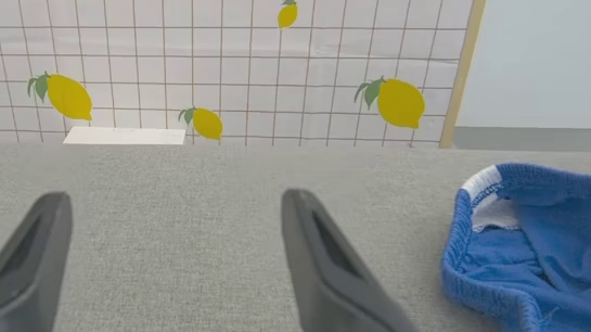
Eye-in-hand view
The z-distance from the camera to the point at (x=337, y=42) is 93.9 centimetres.
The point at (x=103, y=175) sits 39.3 centimetres from the camera.
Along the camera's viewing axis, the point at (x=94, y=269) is 28.9 centimetres out.
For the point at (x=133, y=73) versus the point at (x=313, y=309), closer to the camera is the point at (x=313, y=309).
